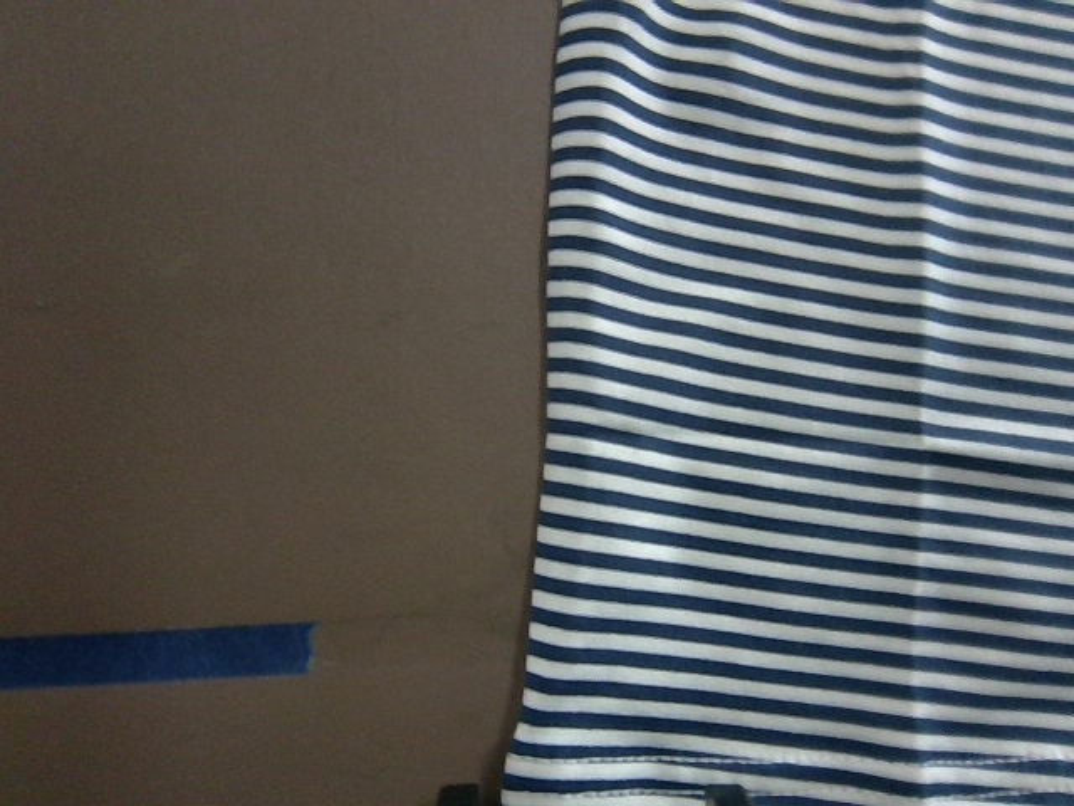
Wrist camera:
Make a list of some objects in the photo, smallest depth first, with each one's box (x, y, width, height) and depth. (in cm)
blue tape strip: [0, 623, 315, 65], 15.7 cm
striped cloth: [503, 0, 571, 806], 16.8 cm

